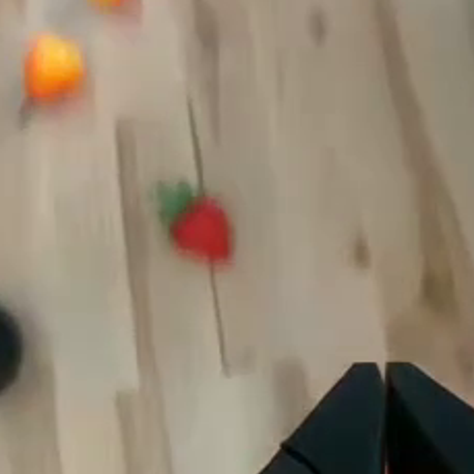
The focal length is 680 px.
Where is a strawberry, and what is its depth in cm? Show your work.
Location: (195, 218)
Endpoints: (194, 189), (194, 257)
Apparent size = 257 - 189 = 68 px
Real size ≈ 3.6 cm
Distance from the camera = focal length · real size / apparent size = 680 · 3.6 / 68 = 36.0 cm
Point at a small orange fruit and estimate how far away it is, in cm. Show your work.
Location: (52, 67)
Endpoints: (54, 36), (54, 98)
Apparent size = 98 - 36 = 62 px
Real size ≈ 3.4 cm
Distance from the camera = focal length · real size / apparent size = 680 · 3.4 / 62 = 37.3 cm
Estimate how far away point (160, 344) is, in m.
0.359
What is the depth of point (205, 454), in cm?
34.6
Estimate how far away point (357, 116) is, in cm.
39.4
